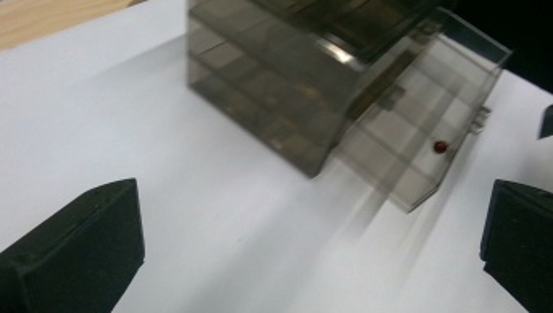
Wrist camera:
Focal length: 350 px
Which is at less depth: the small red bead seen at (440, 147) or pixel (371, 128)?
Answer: The small red bead seen at (440, 147).
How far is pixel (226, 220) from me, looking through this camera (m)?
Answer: Approximately 0.233 meters.
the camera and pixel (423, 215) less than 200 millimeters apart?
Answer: no
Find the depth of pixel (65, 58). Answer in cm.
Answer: 28.9 centimeters from the camera.
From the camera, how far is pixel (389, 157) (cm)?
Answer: About 21.5 centimeters from the camera.
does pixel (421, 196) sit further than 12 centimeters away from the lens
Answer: yes
